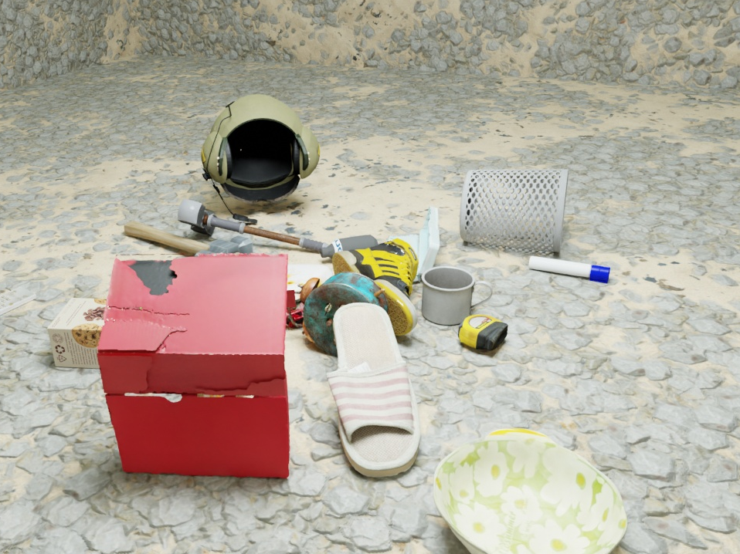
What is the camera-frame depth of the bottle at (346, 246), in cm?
136.2
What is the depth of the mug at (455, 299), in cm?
115.3
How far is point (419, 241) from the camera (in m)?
1.300
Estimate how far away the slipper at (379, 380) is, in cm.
91.9
